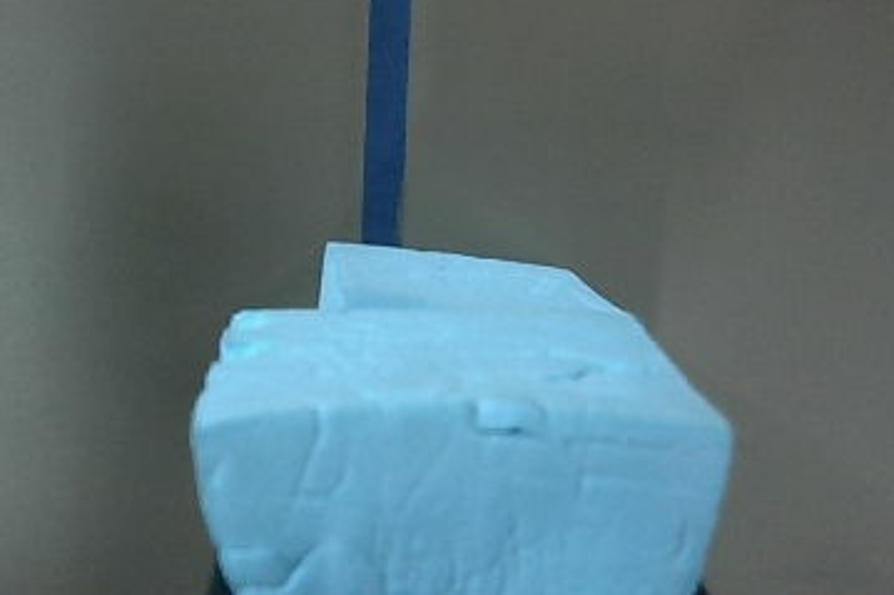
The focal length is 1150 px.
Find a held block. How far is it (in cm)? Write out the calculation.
Location: (461, 546)
Opposite edges: (202, 510), (718, 510)
Apparent size = 718 - 202 = 516 px
True size ~ 5.9 cm
Depth = focal length * true size / apparent size = 1150 * 5.9 / 516 = 13.1 cm
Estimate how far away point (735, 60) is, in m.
0.279
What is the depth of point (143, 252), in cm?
27.9
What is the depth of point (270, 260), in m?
0.281
